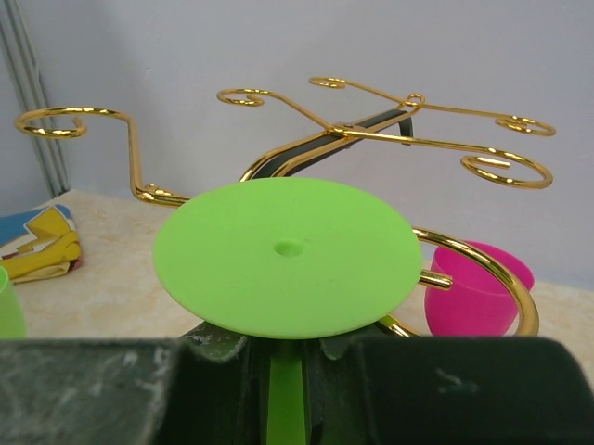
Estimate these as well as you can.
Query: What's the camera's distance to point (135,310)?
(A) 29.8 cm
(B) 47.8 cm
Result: B
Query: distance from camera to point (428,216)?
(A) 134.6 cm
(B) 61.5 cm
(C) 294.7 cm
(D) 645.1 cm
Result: B
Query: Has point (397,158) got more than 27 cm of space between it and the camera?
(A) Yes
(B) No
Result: A
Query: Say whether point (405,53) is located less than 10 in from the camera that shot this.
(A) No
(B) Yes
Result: A
